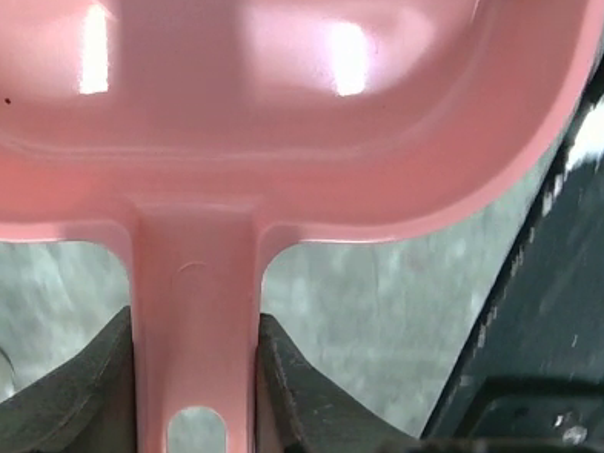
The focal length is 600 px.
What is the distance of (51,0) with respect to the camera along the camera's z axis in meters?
0.13

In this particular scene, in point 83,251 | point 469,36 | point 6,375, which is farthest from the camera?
point 6,375

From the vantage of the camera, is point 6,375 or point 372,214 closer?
point 372,214

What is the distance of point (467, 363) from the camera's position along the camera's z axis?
0.786 ft

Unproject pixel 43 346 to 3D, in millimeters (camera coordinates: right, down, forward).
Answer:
(-95, 44, 210)

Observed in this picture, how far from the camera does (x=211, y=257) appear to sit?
0.12m

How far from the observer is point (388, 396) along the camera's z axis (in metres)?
0.25

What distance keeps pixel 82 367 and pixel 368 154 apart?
7.7cm

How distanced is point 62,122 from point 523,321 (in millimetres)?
173

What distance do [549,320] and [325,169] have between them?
0.429ft

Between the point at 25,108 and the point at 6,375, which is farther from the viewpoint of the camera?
the point at 6,375

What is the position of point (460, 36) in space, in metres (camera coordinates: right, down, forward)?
(0.034, -0.041, 0.137)

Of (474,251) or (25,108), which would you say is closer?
(25,108)

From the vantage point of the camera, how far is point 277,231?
0.12 m

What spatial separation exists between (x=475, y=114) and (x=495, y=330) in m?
0.12

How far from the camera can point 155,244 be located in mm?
118

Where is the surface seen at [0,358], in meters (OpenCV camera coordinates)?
(-0.109, 0.048, 0.205)

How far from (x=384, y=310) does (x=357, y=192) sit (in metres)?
0.10

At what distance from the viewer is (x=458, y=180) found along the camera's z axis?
123 mm

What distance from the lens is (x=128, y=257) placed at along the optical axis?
0.11 meters

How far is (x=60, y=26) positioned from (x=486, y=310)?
16.8 centimetres

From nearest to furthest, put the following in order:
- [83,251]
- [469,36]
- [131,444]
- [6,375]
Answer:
1. [131,444]
2. [469,36]
3. [83,251]
4. [6,375]

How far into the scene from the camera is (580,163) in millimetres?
181
